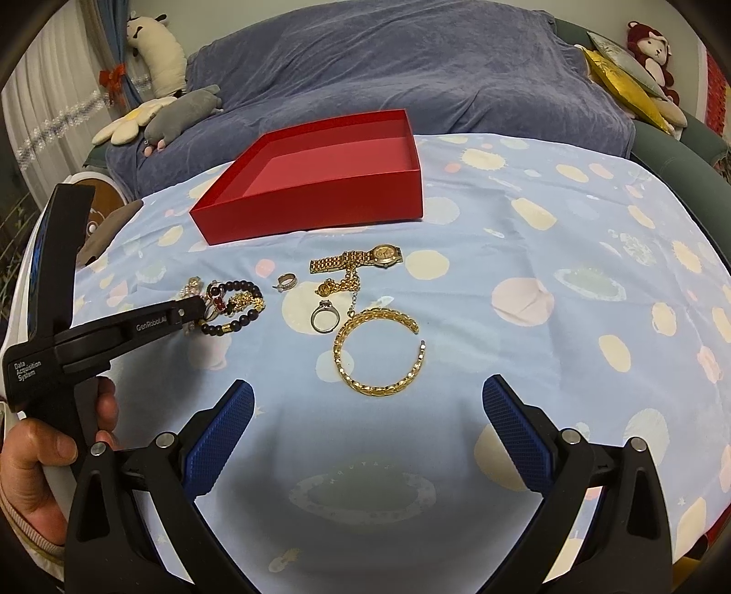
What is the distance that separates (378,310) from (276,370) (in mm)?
80

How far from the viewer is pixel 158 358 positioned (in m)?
0.191

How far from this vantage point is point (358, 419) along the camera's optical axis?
14.8 centimetres

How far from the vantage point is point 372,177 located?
0.219m

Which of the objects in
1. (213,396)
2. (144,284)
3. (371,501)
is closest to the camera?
(371,501)

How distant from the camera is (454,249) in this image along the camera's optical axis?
8.77 inches

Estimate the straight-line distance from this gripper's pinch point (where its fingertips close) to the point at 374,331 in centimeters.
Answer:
5.7

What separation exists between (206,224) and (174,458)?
0.266m

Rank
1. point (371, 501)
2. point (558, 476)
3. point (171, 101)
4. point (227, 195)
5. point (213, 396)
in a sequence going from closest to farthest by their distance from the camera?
point (558, 476) → point (371, 501) → point (213, 396) → point (227, 195) → point (171, 101)

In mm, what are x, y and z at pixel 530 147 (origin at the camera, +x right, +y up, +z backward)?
(266, 239, -349)

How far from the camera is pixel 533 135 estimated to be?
673 mm

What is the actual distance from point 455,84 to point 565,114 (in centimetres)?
39.8

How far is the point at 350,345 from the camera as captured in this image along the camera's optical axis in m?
0.179

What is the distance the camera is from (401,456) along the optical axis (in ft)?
0.429

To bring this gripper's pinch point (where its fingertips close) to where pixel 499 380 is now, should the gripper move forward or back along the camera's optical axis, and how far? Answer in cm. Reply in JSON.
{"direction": "back", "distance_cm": 2.7}

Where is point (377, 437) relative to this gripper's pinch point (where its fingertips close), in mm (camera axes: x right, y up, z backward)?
(5, -40, -10)

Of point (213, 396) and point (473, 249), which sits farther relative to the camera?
point (473, 249)

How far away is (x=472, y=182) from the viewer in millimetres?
282

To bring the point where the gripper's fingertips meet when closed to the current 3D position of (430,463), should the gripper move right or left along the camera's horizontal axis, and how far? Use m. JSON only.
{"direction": "right", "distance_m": 0.033}

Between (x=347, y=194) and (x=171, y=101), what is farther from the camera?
(x=171, y=101)

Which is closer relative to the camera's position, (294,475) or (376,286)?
(294,475)

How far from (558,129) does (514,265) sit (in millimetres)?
861

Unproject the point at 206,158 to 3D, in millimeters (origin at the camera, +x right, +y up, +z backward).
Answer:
(-591, 513, -831)

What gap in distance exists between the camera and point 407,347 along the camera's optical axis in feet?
0.567

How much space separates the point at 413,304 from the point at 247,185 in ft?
1.033

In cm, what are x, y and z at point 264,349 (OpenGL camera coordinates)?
(-7.1, -3.7, -18.6)

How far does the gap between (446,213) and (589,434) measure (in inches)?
8.81
